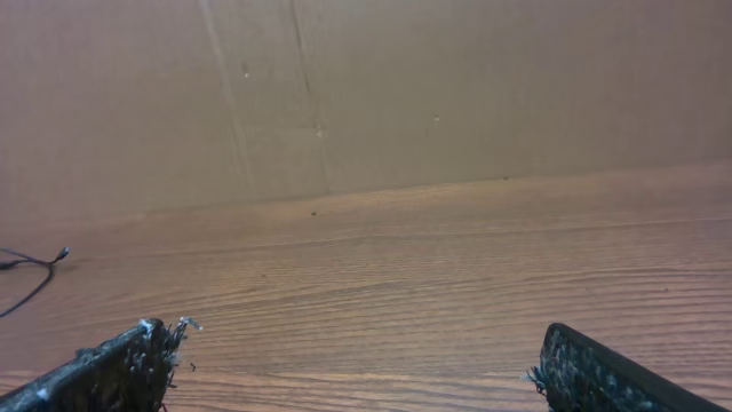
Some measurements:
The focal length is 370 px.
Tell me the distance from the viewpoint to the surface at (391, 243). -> Approximately 479mm.
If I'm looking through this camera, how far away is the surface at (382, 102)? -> Approximately 581mm.
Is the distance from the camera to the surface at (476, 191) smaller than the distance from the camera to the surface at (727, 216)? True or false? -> False.
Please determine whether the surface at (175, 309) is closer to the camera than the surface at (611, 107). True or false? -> True.
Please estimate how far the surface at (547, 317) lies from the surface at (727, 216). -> Approximately 274mm.
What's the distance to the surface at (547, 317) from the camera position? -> Approximately 327mm.
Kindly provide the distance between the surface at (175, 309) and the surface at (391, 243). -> Approximately 269mm.
